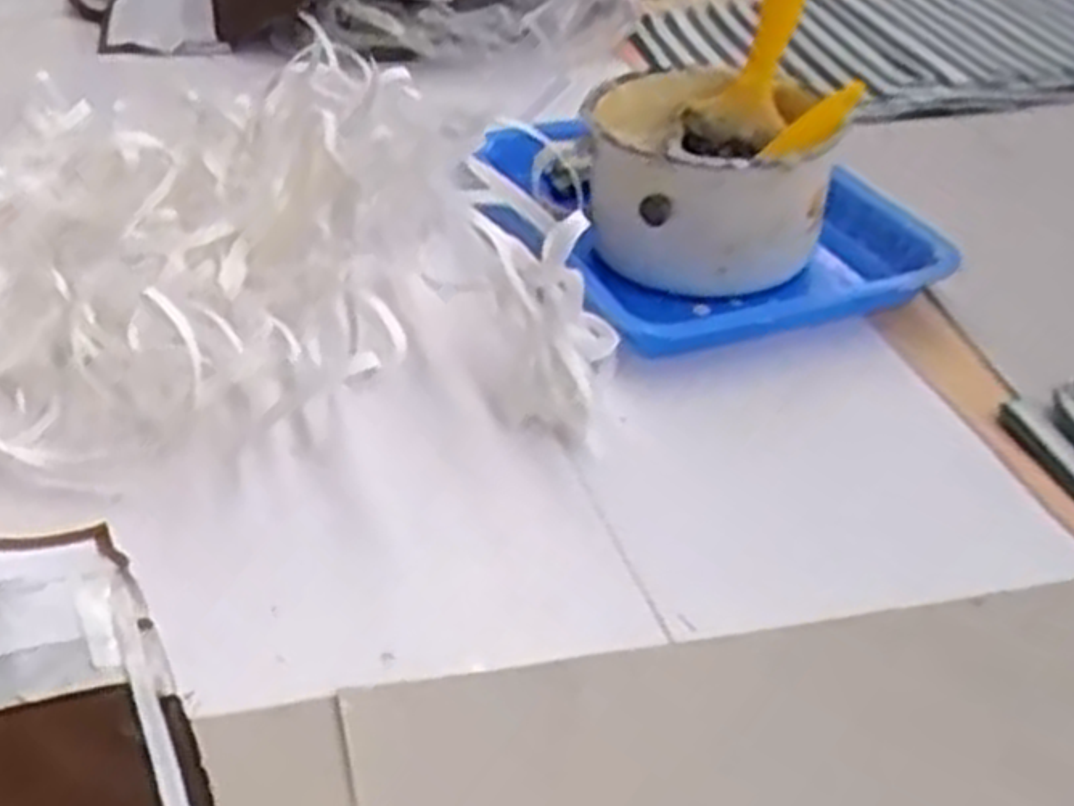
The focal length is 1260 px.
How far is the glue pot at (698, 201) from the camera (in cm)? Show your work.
Edges: (588, 132), (843, 132)
Actual size ≈ 14.8 cm
Size in the image = 843 - 588 = 255 px
Distance = focal length · actual size / size in the image = 1260 · 14.8 / 255 = 73.1 cm
